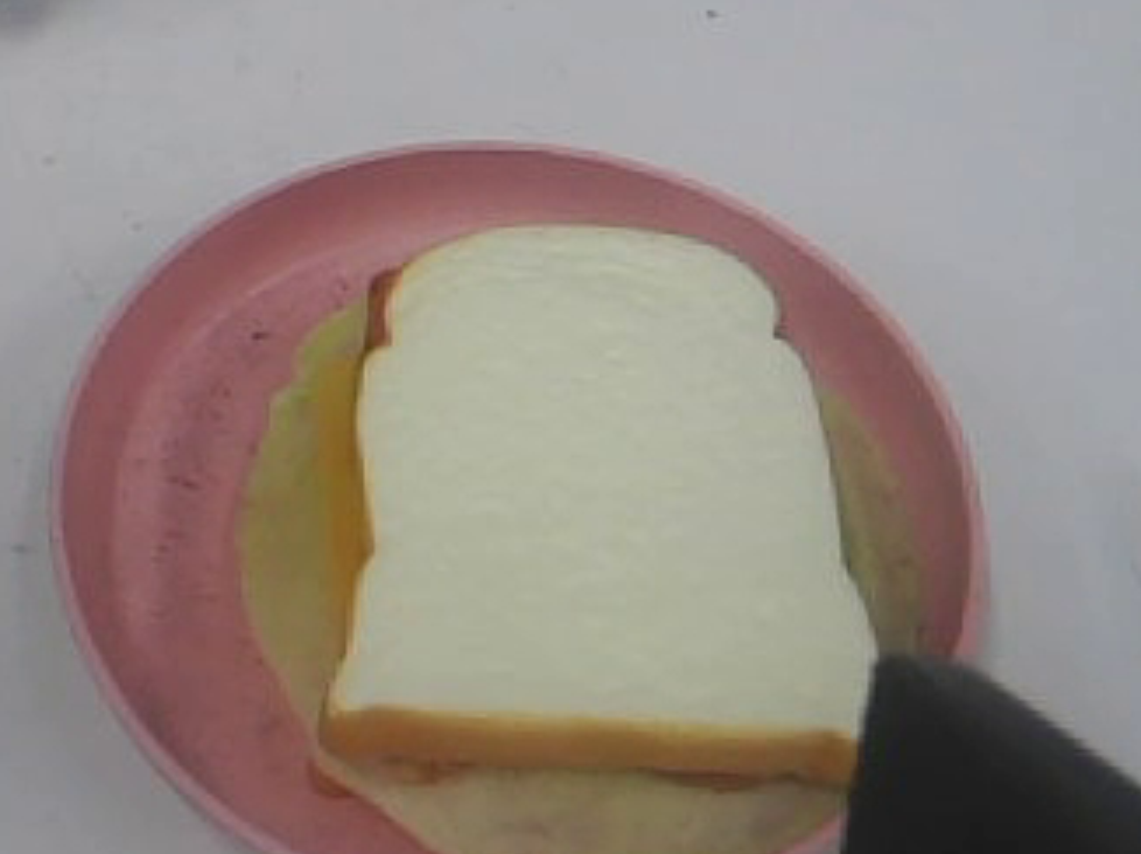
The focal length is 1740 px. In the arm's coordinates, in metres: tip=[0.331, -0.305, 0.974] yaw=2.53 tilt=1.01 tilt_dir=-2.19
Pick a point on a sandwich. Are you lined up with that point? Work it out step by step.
Sandwich: at (596, 505)
Going straight down, the gripper lands: below the image
Offset right in the image ≈ 0.059 m
Offset up in the image ≈ 0.141 m
Image right, in the arm's axes = (cos(yaw), sin(yaw)) = (cos(2.53), sin(2.53)) = (-0.819, 0.574)
Image up, in the arm's axes = (-sin(yaw), cos(yaw)) = (-0.574, -0.819)
Move = offset right · image right + offset up · image up = 0.059 · (-0.819, 0.574) + 0.141 · (-0.574, -0.819) = (-0.129, -0.082) m
New position = tip + move = (0.331, -0.305) + (-0.129, -0.082) = (0.202, -0.387) m
Distance to move = √((-0.129)² + (-0.082)²) = 0.153 m
Lined up (within 0.02 m)? 0.153 ≥ 0.02, so no
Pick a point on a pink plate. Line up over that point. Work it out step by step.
Pink plate: at (148, 495)
Going straight down, the gripper lands: below the image
Offset right in the image ≈ -0.038 m
Offset up in the image ≈ 0.173 m
Image right, in the arm's axes = (cos(yaw), sin(yaw)) = (cos(2.53), sin(2.53)) = (-0.819, 0.574)
Image up, in the arm's axes = (-sin(yaw), cos(yaw)) = (-0.574, -0.819)
Move = offset right · image right + offset up · image up = -0.038 · (-0.819, 0.574) + 0.173 · (-0.574, -0.819) = (-0.068, -0.163) m
New position = tip + move = (0.331, -0.305) + (-0.068, -0.163) = (0.263, -0.468) m
Distance to move = √((-0.068)² + (-0.163)²) = 0.177 m
Lined up before the move (within 0.02 m)? 0.177 ≥ 0.02, so no
